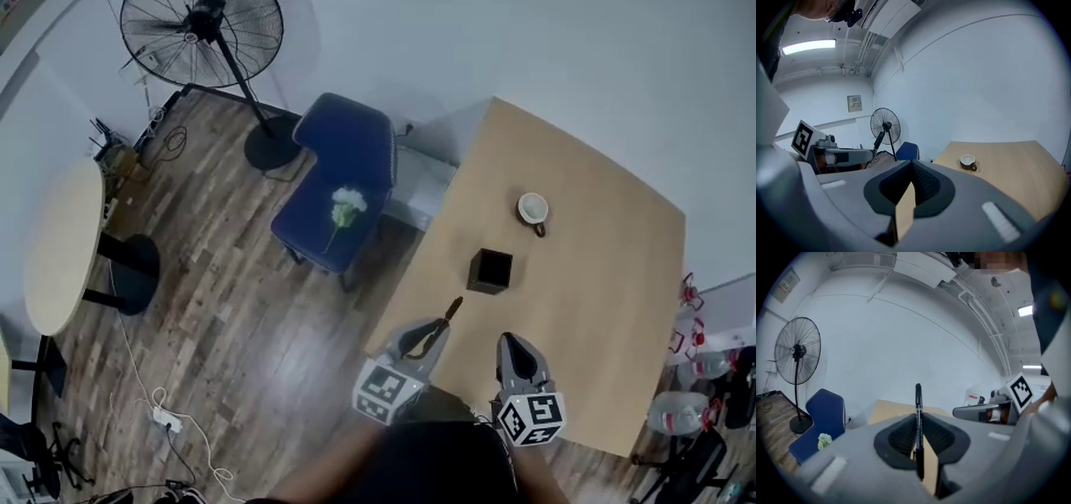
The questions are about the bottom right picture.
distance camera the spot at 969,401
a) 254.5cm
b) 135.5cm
b)
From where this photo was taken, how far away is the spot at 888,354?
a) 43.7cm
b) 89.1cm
b)
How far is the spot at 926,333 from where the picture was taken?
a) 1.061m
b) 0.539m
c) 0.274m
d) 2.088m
a)
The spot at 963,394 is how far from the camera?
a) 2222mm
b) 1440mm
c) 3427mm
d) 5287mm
b)
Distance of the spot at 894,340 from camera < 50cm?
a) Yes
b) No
b)
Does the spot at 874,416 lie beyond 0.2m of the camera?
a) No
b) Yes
b)
